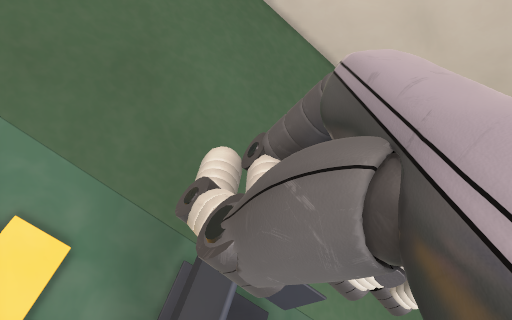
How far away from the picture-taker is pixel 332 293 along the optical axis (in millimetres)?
1565

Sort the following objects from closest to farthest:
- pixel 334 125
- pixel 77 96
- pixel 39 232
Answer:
pixel 334 125 → pixel 39 232 → pixel 77 96

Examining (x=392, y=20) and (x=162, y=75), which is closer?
(x=162, y=75)

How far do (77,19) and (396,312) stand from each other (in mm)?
1499

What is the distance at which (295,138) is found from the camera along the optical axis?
138 millimetres

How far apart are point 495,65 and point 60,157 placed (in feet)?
7.249

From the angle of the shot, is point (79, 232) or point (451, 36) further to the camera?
point (451, 36)

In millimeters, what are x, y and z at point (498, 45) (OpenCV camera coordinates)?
(1152, -544, 1988)

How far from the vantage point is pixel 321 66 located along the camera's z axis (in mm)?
2223

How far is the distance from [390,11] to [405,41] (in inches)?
7.08

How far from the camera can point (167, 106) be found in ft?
4.810

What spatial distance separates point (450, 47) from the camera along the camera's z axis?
2.058m

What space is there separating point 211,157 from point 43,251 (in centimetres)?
24.5

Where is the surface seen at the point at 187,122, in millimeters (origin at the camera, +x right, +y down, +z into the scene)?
(-244, -134, 1491)

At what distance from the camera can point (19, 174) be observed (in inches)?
13.81

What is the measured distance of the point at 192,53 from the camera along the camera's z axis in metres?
1.659

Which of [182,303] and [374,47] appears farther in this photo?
[374,47]

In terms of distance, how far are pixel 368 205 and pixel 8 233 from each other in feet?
1.074

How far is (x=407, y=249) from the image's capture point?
0.067 meters

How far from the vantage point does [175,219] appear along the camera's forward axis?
50.94 inches

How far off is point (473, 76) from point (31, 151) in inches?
88.01

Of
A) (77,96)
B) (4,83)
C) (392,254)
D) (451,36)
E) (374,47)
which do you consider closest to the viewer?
(392,254)

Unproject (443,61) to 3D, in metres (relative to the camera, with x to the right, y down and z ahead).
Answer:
(0.950, -0.499, 2.119)
